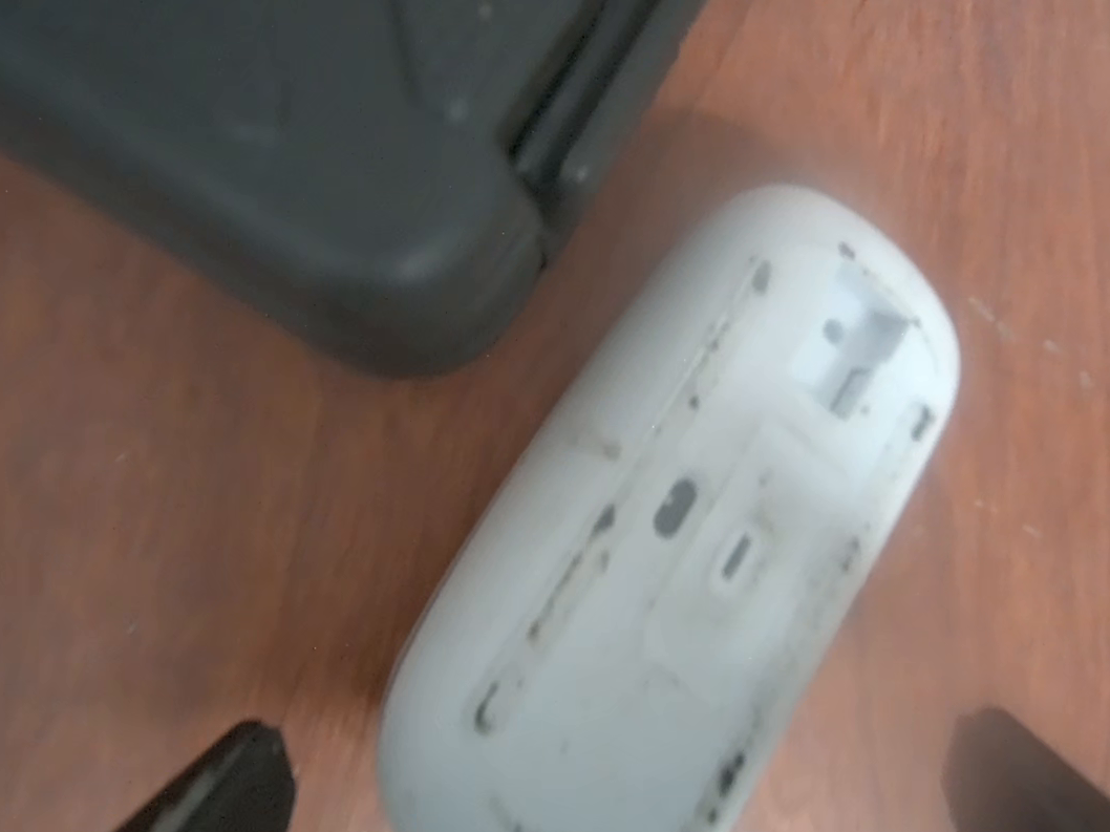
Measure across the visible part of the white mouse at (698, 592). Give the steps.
Physical size ≈ 5.3 cm
Edge pixels: (504, 485), (820, 659)
Size in the image = √((820 - 504)² + (659 - 485)²) = 361 px
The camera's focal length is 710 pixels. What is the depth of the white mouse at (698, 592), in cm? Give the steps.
Depth = focal length · physical size / size in the image = 710 · 5.3 / 361 = 10.4 cm
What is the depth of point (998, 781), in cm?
8.6
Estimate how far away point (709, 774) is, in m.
0.099
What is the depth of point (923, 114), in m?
0.146
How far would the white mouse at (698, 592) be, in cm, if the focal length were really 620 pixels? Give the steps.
Depth = focal length · physical size / size in the image = 620 · 5.3 / 361 = 9.1 cm
